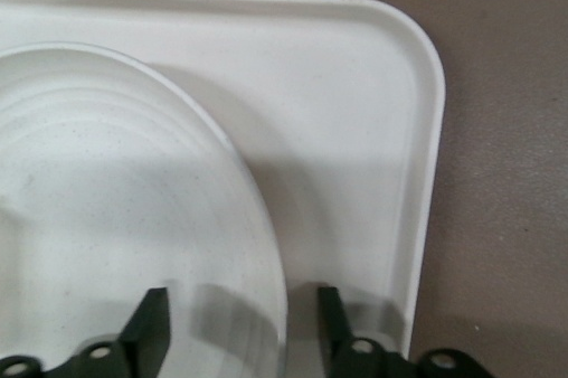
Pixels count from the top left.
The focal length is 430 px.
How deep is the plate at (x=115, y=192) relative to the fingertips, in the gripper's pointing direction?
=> 22 millimetres
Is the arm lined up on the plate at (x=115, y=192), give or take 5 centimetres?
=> no
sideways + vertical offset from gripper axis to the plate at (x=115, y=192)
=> left 54 millimetres, up 40 millimetres
